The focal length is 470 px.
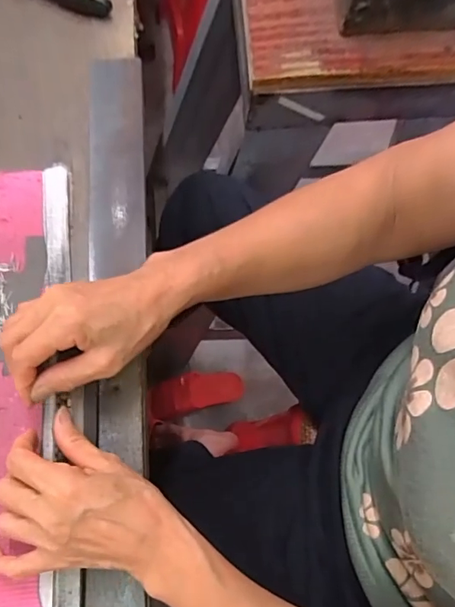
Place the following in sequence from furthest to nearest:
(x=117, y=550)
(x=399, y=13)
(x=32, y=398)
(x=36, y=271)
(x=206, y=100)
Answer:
(x=206, y=100)
(x=399, y=13)
(x=36, y=271)
(x=32, y=398)
(x=117, y=550)

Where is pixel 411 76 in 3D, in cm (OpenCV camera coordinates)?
(17.5, -21.3, 60.6)

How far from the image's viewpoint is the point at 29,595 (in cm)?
27.9

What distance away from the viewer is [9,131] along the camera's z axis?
47.1 cm

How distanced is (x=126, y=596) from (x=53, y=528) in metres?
0.10

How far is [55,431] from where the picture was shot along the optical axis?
1.022 ft

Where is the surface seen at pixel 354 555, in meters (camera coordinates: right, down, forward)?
(0.116, 0.235, 0.417)

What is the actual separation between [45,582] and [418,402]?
29.0 cm

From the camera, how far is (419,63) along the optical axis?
1.972 feet

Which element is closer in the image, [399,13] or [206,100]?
[399,13]

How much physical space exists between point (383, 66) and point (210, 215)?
0.22 m

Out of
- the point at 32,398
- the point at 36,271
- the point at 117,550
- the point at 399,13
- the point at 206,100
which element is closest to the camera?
the point at 117,550

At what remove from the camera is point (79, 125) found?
1.562 feet

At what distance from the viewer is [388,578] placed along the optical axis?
15.54 inches

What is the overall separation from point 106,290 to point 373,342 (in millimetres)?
332

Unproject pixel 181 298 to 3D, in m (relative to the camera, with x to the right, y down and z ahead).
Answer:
(-0.036, 0.001, 0.345)

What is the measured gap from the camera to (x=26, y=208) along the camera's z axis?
0.42m

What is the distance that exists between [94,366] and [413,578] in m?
0.32

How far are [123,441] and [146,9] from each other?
1.49 m

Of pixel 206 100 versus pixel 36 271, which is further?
pixel 206 100

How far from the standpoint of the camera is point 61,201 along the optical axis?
42.5 centimetres

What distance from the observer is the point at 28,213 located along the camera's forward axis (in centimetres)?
41.9
